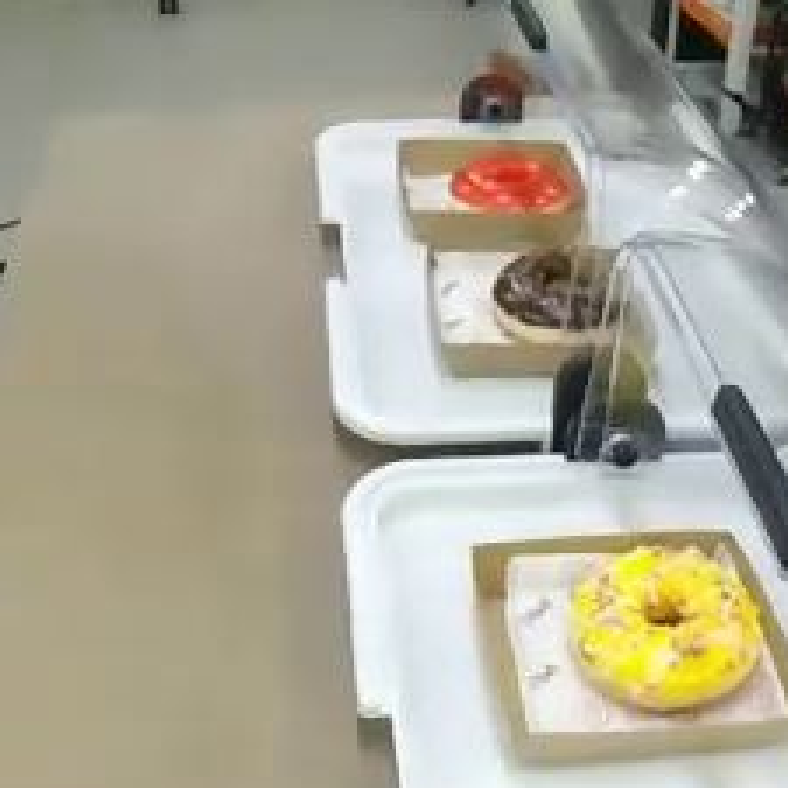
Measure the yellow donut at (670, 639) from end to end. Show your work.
True size ≈ 9.1 cm
Endpoints: (572, 630), (758, 630)
Size in pixels = 758 − 572 = 186 px
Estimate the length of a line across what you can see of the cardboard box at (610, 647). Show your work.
True size ≈ 14.7 cm
Endpoints: (487, 658), (784, 633)
Size in pixels = √((784 − 487)² + (658 − 633)²) = 298 px
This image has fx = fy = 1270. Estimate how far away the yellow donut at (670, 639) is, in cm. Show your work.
Depth = focal length × true size ÷ size in pixels = 1270 × 9.1 ÷ 186 = 62.1 cm
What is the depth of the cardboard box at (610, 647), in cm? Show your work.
Depth = focal length × true size ÷ size in pixels = 1270 × 14.7 ÷ 298 = 62.6 cm
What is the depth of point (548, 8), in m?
0.811
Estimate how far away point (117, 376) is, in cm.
81.8
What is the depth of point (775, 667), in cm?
59.1
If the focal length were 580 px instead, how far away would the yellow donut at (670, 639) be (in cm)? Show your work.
Depth = focal length × true size ÷ size in pixels = 580 × 9.1 ÷ 186 = 28.4 cm
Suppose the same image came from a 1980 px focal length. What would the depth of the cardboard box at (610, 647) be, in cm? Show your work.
Depth = focal length × true size ÷ size in pixels = 1980 × 14.7 ÷ 298 = 97.7 cm
